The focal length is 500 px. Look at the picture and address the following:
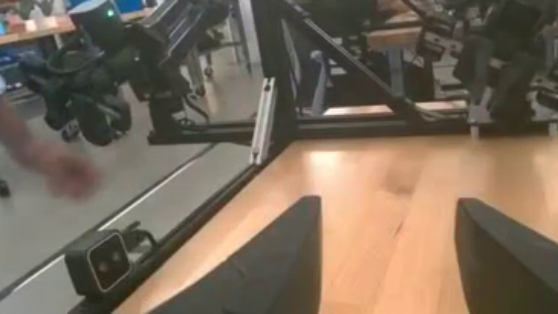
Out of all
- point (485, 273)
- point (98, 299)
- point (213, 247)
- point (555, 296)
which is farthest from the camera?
point (213, 247)

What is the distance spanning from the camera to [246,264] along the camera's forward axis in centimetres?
7.7

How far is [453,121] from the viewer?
28.42 inches

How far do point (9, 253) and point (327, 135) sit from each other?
8.175 ft

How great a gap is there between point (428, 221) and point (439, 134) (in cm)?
27.6

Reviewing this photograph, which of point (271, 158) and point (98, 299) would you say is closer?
point (98, 299)

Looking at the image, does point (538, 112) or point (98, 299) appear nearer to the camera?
point (98, 299)

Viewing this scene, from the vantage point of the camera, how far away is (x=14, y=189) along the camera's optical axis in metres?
3.71

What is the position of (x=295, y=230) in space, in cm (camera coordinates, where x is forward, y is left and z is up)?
(9.2, -0.3, -1.3)

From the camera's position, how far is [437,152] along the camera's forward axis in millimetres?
684

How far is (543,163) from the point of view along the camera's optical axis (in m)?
0.58

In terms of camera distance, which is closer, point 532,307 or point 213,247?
point 532,307

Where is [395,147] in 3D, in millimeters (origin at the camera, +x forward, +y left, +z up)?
(729, -174, 14)

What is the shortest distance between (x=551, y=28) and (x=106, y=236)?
495mm

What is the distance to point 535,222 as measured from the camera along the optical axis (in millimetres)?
458

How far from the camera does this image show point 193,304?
0.215ft

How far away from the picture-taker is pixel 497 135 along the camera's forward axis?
0.70 metres

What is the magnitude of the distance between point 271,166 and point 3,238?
8.894 ft

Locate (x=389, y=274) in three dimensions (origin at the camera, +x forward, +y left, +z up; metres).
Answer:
(0.425, -0.096, -0.102)

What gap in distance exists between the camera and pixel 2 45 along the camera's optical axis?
135.90 inches

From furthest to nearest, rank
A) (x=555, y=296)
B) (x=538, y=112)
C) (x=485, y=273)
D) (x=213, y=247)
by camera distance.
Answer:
1. (x=538, y=112)
2. (x=213, y=247)
3. (x=485, y=273)
4. (x=555, y=296)

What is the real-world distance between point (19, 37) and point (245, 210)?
334.8 centimetres

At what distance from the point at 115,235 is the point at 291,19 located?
458mm
